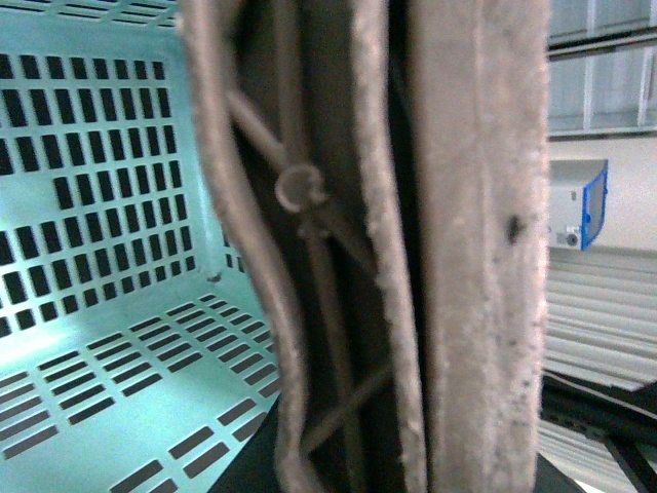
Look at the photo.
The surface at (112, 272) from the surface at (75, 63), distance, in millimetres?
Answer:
75 mm
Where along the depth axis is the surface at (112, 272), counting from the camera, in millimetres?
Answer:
154 mm
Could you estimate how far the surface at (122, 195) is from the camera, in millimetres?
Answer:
151 mm
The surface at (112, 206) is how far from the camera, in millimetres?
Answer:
149 mm
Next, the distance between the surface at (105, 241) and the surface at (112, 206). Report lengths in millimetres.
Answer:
13 mm
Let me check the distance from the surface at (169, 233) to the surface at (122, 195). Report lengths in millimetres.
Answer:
24 mm
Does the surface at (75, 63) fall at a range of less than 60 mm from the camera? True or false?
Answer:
false
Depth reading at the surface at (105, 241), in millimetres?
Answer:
149 mm
